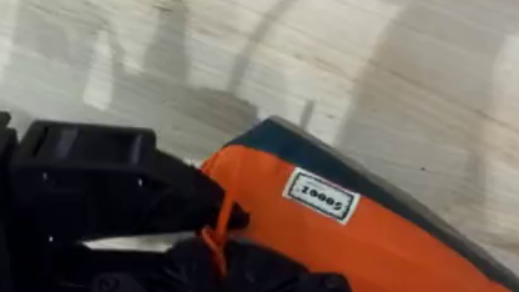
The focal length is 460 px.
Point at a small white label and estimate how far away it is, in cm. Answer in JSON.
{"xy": [310, 190], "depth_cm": 24.2}
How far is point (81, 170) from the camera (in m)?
0.17
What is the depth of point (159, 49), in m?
0.28
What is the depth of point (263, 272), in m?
0.15
